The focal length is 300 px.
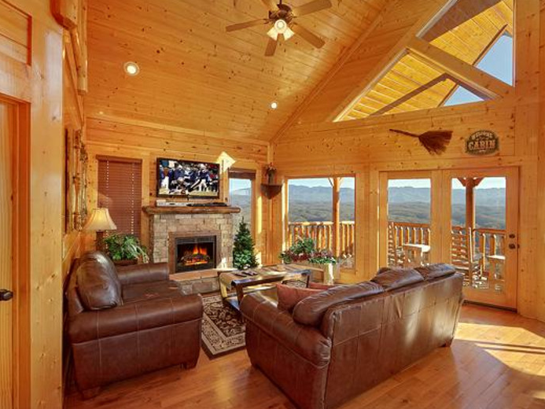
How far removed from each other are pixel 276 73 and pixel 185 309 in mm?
4439

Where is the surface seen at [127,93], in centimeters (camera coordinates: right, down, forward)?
(-232, -179, 480)

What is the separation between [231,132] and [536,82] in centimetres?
497

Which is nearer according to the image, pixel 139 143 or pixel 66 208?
pixel 66 208

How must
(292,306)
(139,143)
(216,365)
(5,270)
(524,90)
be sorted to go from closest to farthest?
(5,270)
(292,306)
(216,365)
(524,90)
(139,143)

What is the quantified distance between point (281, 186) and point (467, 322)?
13.6ft

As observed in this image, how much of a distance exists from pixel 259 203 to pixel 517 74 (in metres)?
4.89

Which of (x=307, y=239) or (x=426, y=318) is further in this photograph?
(x=307, y=239)

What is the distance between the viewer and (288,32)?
3314 mm

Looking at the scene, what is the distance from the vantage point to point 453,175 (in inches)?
185

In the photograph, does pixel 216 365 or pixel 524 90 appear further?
pixel 524 90

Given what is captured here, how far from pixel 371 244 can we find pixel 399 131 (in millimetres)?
2045

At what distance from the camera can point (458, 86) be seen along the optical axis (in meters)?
4.76

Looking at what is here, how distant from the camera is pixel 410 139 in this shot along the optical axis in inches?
200

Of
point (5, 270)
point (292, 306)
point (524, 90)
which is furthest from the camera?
point (524, 90)

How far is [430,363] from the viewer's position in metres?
2.80

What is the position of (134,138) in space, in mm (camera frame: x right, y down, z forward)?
(-2424, -1158, 5265)

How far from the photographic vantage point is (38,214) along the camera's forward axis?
74.2 inches

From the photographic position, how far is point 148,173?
5371 millimetres

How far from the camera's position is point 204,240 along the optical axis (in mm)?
5760

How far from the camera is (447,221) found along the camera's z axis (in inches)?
189

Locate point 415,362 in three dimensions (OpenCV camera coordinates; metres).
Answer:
(1.34, 1.49, 2.80)

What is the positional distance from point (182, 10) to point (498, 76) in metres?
4.60
